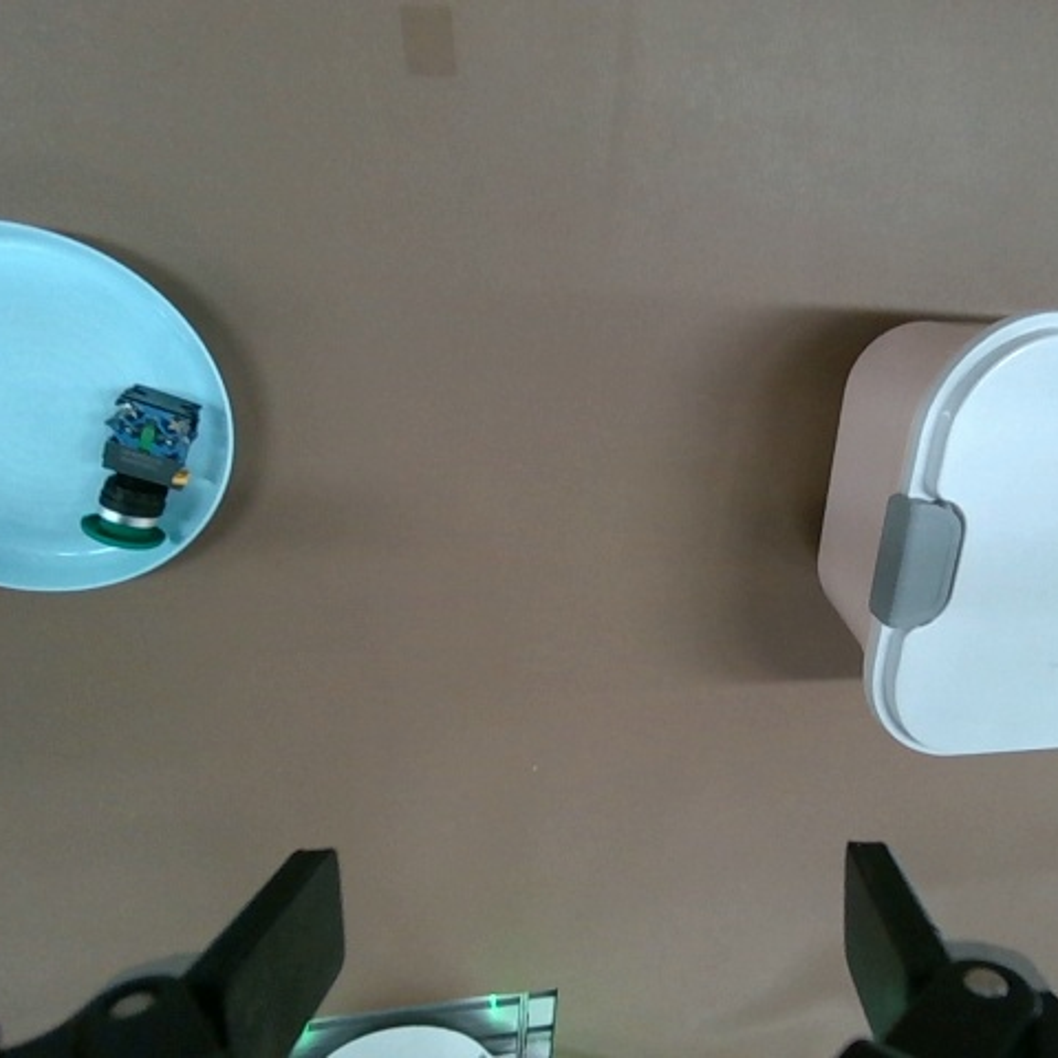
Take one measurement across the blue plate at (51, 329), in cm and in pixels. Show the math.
Actual span ≈ 17.2 cm
Edges: (87, 247), (87, 587)
Span in pixels = 587 − 247 = 340 px
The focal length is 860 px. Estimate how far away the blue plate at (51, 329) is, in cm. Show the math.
Depth = focal length × actual span ÷ span in pixels = 860 × 17.2 ÷ 340 = 43.5 cm
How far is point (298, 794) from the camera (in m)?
0.54
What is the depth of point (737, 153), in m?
0.45
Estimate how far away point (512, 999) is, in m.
0.65
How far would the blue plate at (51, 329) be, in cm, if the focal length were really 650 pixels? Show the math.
Depth = focal length × actual span ÷ span in pixels = 650 × 17.2 ÷ 340 = 32.9 cm
